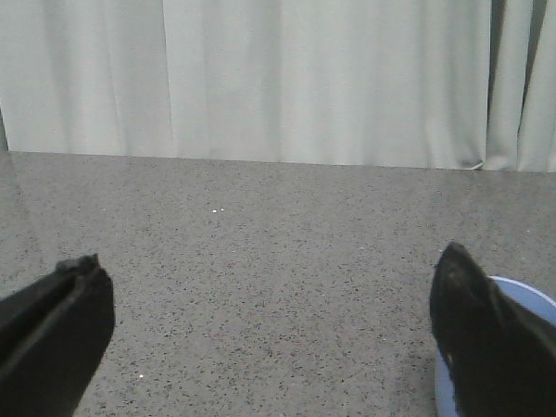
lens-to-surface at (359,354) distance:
40.5 centimeters
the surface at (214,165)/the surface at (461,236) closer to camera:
The surface at (461,236)
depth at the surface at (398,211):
63.4 centimeters
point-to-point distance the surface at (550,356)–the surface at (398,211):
58.1 centimeters
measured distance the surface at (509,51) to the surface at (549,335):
71.4 centimeters
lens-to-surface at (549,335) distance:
7.1 centimeters
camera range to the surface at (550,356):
6.8 centimeters
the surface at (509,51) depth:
66.8 centimeters
